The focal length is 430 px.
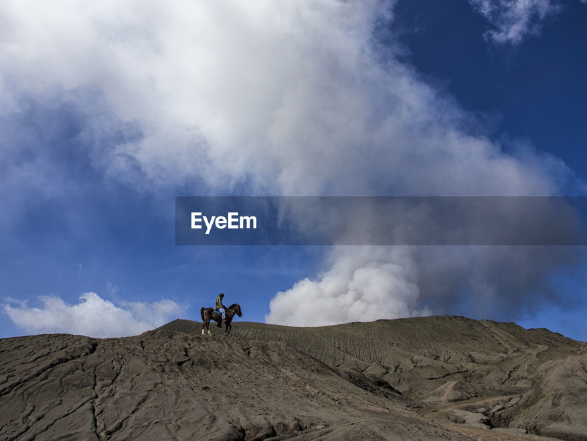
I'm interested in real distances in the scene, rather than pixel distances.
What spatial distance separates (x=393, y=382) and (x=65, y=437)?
58.3 m

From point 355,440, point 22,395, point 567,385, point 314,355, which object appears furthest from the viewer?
point 314,355

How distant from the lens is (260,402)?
16.9 metres

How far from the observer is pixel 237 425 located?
14.1 metres

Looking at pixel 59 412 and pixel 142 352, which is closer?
pixel 59 412

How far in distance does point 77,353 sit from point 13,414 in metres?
5.37

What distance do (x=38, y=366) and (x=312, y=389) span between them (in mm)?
11665

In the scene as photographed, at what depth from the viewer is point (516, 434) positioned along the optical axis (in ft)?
62.4

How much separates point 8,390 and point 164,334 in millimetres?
10079

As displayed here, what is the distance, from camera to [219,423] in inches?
549

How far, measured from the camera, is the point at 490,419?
2525 cm

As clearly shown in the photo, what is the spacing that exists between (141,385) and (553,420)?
19.8 m

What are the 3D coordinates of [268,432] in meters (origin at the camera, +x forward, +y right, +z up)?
(14.00, -0.82, -6.94)

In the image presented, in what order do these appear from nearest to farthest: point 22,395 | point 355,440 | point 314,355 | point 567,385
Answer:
point 355,440
point 22,395
point 567,385
point 314,355

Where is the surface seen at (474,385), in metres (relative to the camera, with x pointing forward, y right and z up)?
(43.63, 18.56, -16.99)

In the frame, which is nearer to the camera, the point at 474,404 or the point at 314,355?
the point at 474,404

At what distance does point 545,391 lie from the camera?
24.0 m

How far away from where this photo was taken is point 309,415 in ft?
52.0

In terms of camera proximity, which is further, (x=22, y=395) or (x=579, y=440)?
(x=579, y=440)

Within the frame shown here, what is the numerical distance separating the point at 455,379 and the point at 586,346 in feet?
110

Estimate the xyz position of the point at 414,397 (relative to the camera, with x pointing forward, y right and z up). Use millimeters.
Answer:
(57016, 16216, -23736)

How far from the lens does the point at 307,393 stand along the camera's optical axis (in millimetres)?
19435

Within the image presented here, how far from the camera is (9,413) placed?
46.1 feet
